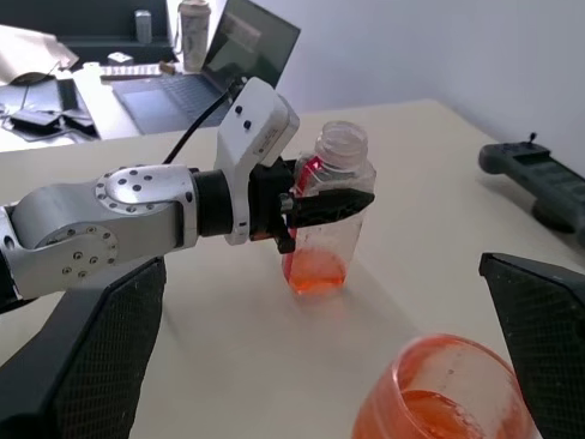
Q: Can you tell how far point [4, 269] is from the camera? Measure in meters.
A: ~0.27 meters.
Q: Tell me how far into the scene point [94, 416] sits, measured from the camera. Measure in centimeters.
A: ~7 centimeters.
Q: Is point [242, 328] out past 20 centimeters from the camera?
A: Yes.
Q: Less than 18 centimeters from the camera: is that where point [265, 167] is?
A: No.
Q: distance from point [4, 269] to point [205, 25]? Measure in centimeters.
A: ~116 centimeters.
